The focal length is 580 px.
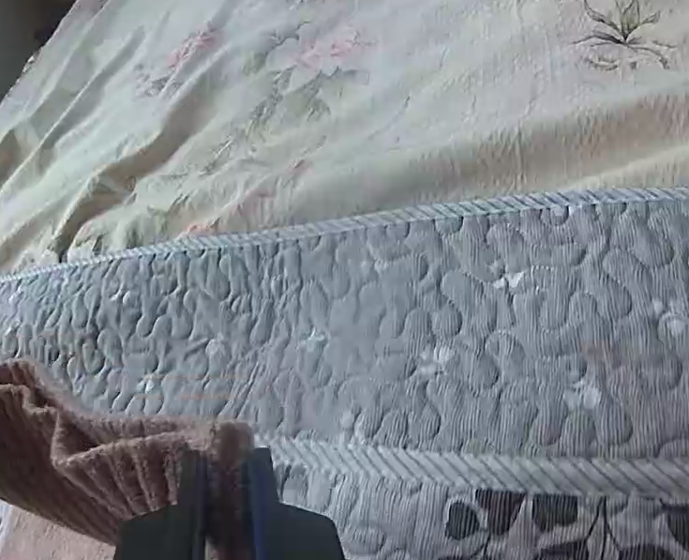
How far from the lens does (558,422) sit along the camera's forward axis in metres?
0.253

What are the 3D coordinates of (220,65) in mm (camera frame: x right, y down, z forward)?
(-131, -244, 608)

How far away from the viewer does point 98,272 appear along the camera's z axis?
47.5 centimetres

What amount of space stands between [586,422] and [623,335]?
0.153 feet

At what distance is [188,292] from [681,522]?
367 mm

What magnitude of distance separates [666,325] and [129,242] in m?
0.424

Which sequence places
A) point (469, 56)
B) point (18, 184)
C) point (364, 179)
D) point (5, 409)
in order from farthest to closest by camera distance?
1. point (18, 184)
2. point (469, 56)
3. point (364, 179)
4. point (5, 409)

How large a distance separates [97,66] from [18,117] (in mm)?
149

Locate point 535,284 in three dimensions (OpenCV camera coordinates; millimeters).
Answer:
(105, 1, 304)

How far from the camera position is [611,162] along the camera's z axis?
31.8 cm

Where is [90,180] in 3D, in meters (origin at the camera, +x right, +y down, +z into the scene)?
(-0.261, -0.108, 0.554)

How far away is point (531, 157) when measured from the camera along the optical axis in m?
0.342

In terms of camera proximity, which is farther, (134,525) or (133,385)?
(133,385)

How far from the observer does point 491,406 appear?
279 millimetres

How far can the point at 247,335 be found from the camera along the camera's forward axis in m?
0.398

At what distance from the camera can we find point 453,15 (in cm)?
48.8

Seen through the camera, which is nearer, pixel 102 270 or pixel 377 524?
pixel 377 524

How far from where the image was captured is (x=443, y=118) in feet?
1.359

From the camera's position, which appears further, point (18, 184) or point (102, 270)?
point (18, 184)

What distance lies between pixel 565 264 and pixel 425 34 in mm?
292

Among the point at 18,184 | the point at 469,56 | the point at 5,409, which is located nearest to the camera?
the point at 5,409

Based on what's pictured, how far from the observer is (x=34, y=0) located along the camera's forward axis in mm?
1563

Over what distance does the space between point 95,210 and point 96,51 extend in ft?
1.485
